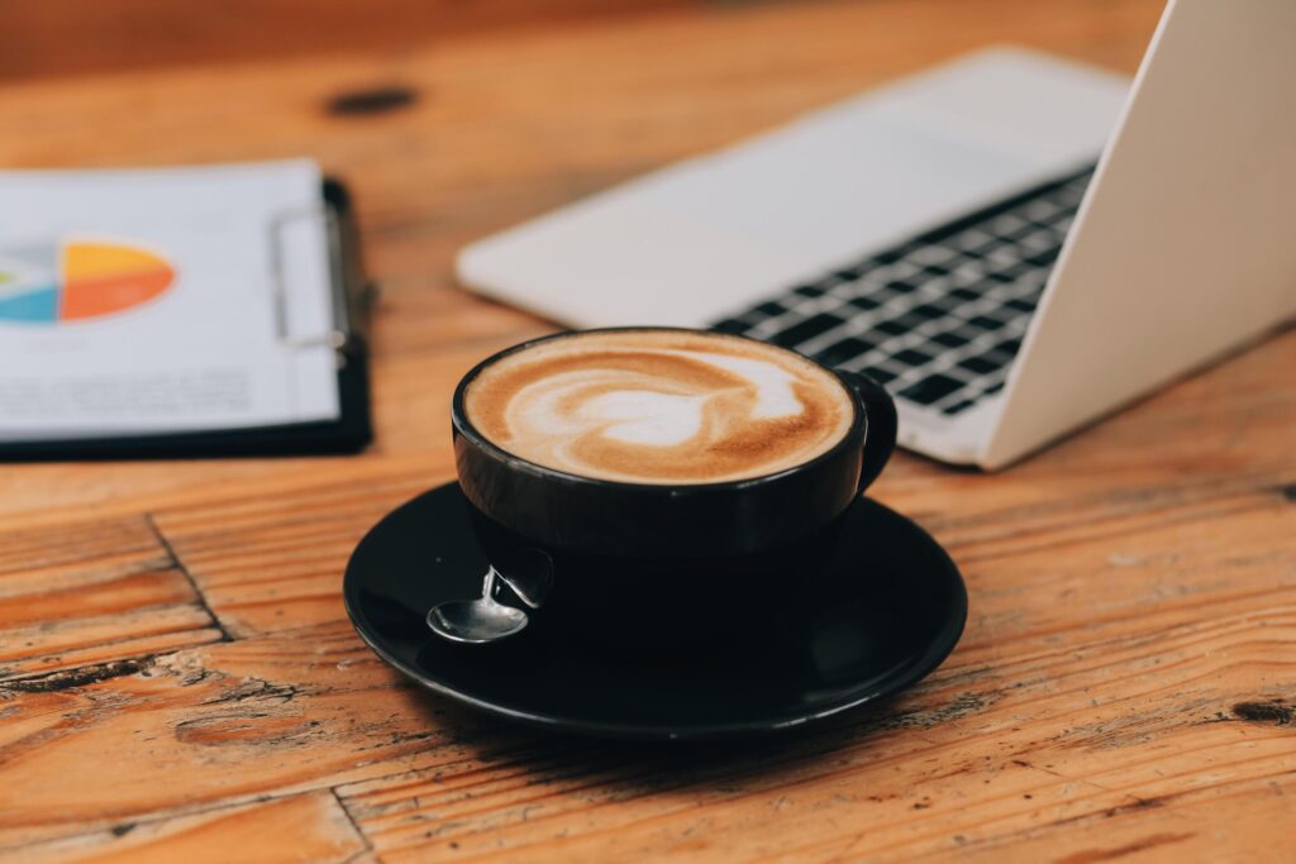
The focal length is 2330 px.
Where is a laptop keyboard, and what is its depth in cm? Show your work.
Pixel: (932, 302)
Opposite edges: (714, 328), (1070, 227)
Size in the image = √((1070 − 714)² + (328 − 227)²) = 370 px
Actual size ≈ 13.5 cm
Distance from the camera = focal length × actual size ÷ size in the image = 2330 × 13.5 ÷ 370 = 85.0 cm
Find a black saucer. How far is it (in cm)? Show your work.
Pixel: (665, 691)
Opposite edges: (355, 624), (956, 639)
Size in the image = √((956 − 355)² + (639 − 624)²) = 601 px
Actual size ≈ 15.5 cm
Distance from the camera = focal length × actual size ÷ size in the image = 2330 × 15.5 ÷ 601 = 60.1 cm
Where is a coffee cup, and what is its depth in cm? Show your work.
Pixel: (661, 476)
Opposite edges: (460, 480), (886, 461)
Size in the image = √((886 − 460)² + (480 − 461)²) = 426 px
Actual size ≈ 10.9 cm
Distance from the camera = focal length × actual size ÷ size in the image = 2330 × 10.9 ÷ 426 = 59.6 cm
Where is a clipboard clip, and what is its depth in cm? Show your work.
Pixel: (338, 282)
Opposite edges: (305, 208), (339, 367)
Size in the image = √((339 − 305)² + (367 − 208)²) = 163 px
Actual size ≈ 6.0 cm
Distance from the camera = focal length × actual size ÷ size in the image = 2330 × 6.0 ÷ 163 = 85.8 cm
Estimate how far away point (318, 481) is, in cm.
73.9
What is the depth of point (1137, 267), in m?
0.726
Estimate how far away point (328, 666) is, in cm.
62.9
